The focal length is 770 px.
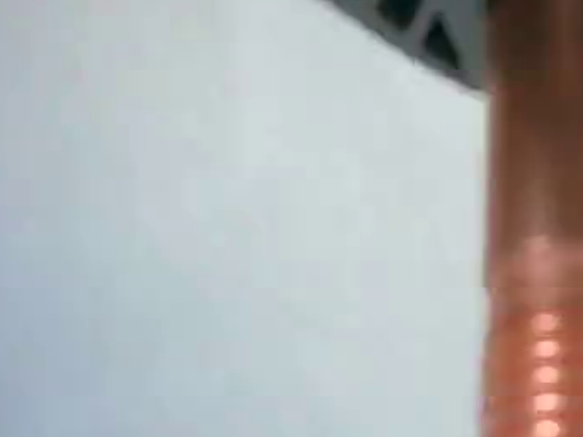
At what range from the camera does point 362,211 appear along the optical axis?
20.6 cm

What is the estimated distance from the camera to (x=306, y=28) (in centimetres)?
19.2

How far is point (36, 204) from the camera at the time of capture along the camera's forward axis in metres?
0.22

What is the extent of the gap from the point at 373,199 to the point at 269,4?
56mm

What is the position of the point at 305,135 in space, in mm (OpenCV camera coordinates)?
(4, -22, 201)

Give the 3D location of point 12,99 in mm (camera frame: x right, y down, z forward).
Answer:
(-72, -31, 207)

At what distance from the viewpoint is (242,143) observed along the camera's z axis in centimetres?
20.4

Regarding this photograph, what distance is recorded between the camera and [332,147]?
7.92 inches

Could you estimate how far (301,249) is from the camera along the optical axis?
0.696ft

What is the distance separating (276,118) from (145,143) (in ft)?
0.12

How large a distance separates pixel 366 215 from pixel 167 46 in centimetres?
6.7

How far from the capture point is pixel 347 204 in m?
0.21

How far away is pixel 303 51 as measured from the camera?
194mm
